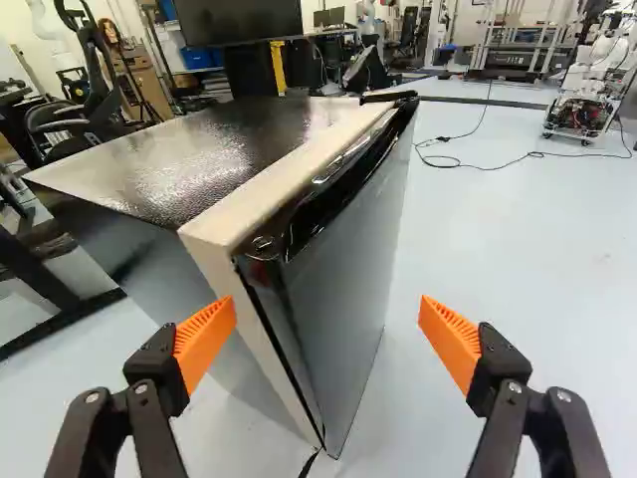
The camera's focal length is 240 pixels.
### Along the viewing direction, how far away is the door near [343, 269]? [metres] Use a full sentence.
In camera coordinates, the door near [343, 269] has a depth of 0.270 metres.

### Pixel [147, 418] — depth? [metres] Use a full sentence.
The camera is separated from pixel [147, 418] by 0.090 metres.

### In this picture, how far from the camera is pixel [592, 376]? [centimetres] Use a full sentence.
The z-distance from the camera to pixel [592, 376] is 77.1 centimetres.

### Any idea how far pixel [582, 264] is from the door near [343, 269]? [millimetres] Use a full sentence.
A straight line from pixel [582, 264] to the door near [343, 269] would be 1503 millimetres long.

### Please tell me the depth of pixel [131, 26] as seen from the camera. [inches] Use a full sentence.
The distance from the camera to pixel [131, 26] is 127.3 inches.

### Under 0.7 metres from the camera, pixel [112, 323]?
No.

